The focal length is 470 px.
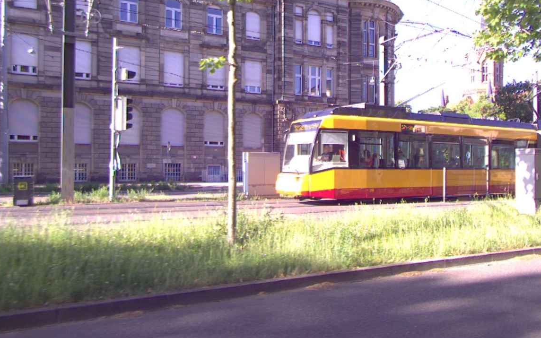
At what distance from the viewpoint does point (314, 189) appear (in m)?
15.6

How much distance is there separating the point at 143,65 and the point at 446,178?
25.8 meters

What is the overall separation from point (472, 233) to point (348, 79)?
39633 millimetres

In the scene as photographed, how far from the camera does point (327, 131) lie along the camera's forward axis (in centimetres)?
1730

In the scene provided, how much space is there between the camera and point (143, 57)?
3601 cm

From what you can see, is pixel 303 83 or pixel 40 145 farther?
pixel 303 83

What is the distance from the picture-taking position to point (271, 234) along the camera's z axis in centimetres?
763

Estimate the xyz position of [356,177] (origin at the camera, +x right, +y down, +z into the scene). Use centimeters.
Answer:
(297, 29, 1600)

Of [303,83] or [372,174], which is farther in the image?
[303,83]

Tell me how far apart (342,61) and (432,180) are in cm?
2754

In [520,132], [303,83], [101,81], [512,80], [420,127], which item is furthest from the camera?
[512,80]

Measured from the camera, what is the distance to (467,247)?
714 cm

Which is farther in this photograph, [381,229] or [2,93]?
[2,93]

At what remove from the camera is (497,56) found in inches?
488

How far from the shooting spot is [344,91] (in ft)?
144

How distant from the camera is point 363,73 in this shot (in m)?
46.7

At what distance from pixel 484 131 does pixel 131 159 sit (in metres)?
25.7

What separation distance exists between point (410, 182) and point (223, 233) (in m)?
11.9

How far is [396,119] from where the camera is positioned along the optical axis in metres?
16.8

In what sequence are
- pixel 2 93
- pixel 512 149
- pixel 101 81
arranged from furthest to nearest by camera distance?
pixel 101 81 > pixel 2 93 > pixel 512 149

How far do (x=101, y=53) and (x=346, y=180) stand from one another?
83.9ft

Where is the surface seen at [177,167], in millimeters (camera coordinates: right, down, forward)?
(-7528, -154, 37987)

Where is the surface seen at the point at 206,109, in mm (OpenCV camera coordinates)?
(-5305, -4792, 38726)
